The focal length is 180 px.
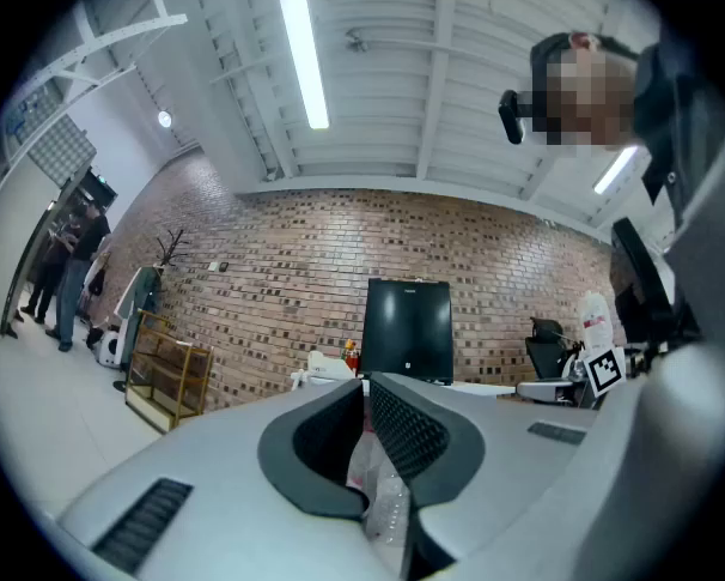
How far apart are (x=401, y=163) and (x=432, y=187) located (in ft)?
1.65

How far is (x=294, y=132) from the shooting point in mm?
1569

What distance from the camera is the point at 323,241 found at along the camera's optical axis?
4.960ft

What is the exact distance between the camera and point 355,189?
1.76 metres

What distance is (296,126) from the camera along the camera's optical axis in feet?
4.93

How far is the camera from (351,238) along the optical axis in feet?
4.96

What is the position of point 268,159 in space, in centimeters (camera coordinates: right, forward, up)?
(-121.2, 186.8, 167.5)

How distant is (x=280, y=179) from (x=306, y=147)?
50.1cm

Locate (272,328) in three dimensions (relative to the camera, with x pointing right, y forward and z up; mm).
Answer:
(-661, 1231, -282)

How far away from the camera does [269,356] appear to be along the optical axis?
1.16 meters

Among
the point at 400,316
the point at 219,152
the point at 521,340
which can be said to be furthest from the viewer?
the point at 219,152

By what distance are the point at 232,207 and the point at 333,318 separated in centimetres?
189.0

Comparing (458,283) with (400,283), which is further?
(458,283)

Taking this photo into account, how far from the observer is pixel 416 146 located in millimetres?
1638

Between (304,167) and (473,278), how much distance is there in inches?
91.24

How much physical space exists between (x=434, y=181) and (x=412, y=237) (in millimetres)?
949

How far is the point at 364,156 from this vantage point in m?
1.82

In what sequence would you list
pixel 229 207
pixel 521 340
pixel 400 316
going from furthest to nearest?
pixel 229 207 → pixel 521 340 → pixel 400 316

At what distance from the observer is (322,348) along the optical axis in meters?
1.17

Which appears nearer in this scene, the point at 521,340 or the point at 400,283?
the point at 400,283

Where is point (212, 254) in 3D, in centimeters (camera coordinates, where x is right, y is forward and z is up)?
(-154.6, 153.3, 36.6)

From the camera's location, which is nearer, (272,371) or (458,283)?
(272,371)

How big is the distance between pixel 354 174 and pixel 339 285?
161.0 cm
